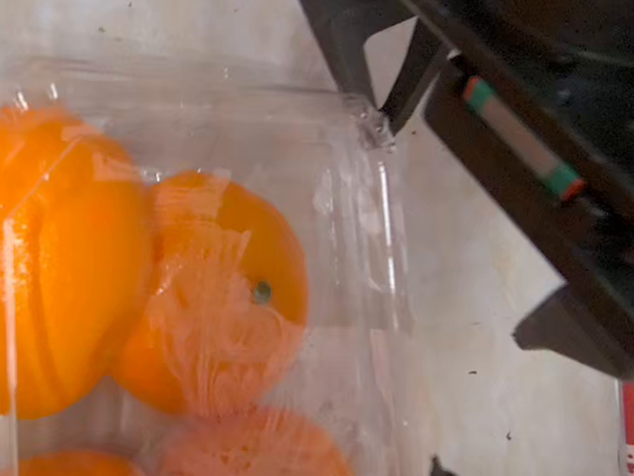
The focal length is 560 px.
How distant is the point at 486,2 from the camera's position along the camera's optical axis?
126mm

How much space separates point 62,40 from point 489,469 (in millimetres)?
309

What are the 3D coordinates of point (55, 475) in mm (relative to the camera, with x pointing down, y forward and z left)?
(61, 144, 71)

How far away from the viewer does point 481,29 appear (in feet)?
0.416

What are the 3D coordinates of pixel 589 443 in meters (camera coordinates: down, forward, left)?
(0.122, 0.432, -0.165)

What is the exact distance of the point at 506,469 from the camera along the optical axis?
36.7 cm

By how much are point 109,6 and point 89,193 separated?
0.107 m

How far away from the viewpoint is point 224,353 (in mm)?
172

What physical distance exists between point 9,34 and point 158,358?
0.117 m

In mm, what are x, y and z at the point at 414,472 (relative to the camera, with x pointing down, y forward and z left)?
(108, 313, -43)

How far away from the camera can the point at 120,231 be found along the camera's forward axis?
136 millimetres

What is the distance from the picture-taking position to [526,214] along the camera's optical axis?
0.438 ft

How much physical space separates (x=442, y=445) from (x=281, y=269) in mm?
183

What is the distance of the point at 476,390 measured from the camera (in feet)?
1.155

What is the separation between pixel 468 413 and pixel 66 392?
0.848 ft

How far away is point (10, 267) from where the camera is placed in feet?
0.377

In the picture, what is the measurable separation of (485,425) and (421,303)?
8.2cm

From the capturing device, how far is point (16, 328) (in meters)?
0.117
